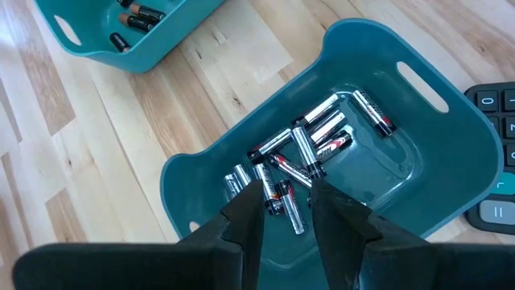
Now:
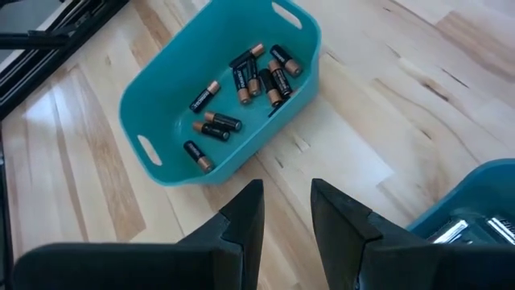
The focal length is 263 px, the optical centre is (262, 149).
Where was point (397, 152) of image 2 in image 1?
[298, 43]
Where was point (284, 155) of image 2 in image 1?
[203, 48]
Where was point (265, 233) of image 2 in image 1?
[181, 115]
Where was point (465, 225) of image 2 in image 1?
[336, 97]
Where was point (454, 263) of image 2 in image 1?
on the gripper
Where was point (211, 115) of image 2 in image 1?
[136, 7]
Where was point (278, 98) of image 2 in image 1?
out of view
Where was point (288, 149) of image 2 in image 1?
[208, 42]
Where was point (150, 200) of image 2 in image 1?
[80, 93]
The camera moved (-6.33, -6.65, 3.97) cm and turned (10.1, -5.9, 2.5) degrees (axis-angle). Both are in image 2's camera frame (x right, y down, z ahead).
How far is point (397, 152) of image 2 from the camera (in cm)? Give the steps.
Match in image 1: (298, 43)
Lens distortion: small
Corrected for the turn = (298, 43) rotated by (-10.1, 5.9, -2.5) degrees = (320, 90)
Shift in x = 320 - 397 = -77 px
Pixels from centre = 320 - 262 = 58 px
Depth = (focal length * move right - pixels from centre * move ahead) / shift = (263 * (-6.33) - 58 * 3.97) / (-77) = (-1664.79 - 230.26) / (-77) = -1895.05 / (-77) = 24.6 cm
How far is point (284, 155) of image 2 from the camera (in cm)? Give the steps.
Match in image 1: (203, 48)
Lens distortion: small
Corrected for the turn = (203, 48) rotated by (-10.1, 5.9, -2.5) degrees = (230, 101)
Shift in x = 230 - 284 = -54 px
Pixels from centre = 230 - 262 = -32 px
Depth = (focal length * move right - pixels from centre * move ahead) / shift = (263 * (-6.33) - (-32) * 3.97) / (-54) = (-1664.79 - (-127.04)) / (-54) = -1537.75 / (-54) = 28.5 cm
